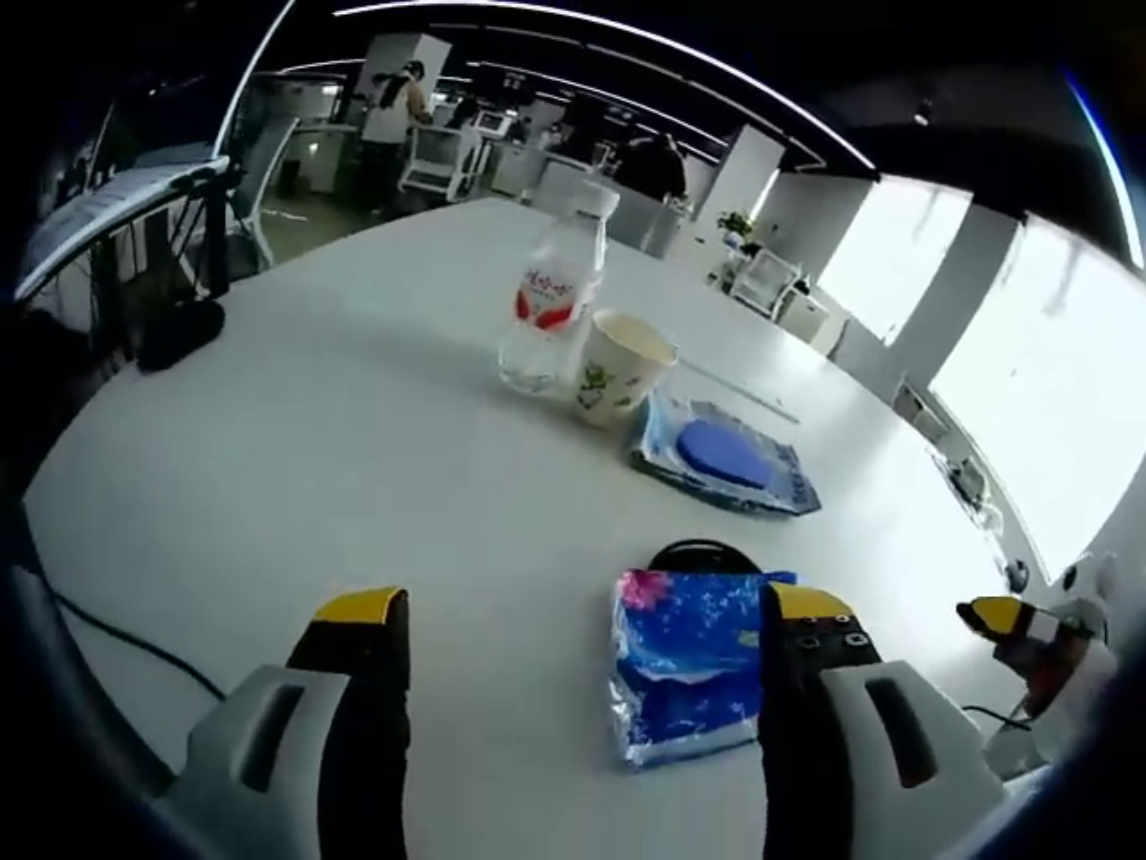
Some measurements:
**How wide must the gripper open to fit around the paper cup at pixel column 627, row 357? Answer in a sentence.**
The estimated width of the paper cup at pixel column 627, row 357 is 6.1 centimetres.

**How long would the paper cup at pixel column 627, row 357 be if I held it up to a ruler? Answer in a sentence.**
Taking its longest dimension, the paper cup at pixel column 627, row 357 measures about 9.3 centimetres.

**Which one is farther, camera-wise: the blue disc at pixel column 713, row 448 or the paper cup at pixel column 627, row 357? Answer in a sentence.**
Comparing the paper cup at pixel column 627, row 357 and the blue disc at pixel column 713, row 448, the more distant object is the blue disc.

